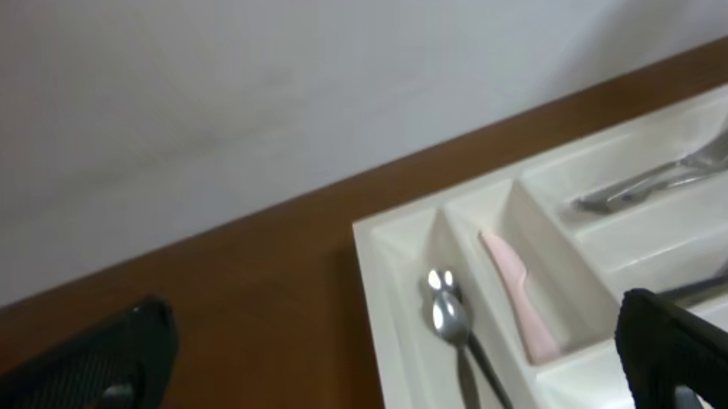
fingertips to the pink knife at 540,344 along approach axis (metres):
0.18
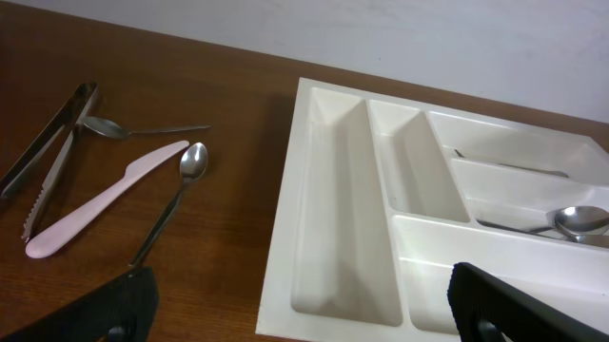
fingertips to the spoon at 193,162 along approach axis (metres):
0.21
